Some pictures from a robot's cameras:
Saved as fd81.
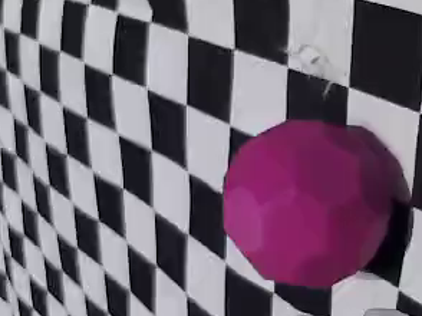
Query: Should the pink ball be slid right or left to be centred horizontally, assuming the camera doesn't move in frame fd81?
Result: left
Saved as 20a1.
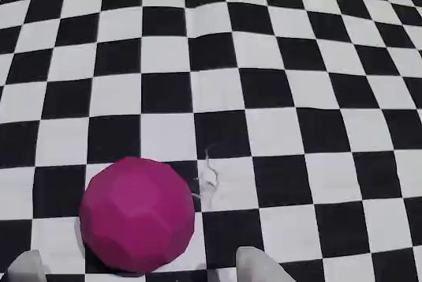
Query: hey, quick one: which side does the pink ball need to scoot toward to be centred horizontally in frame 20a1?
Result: right
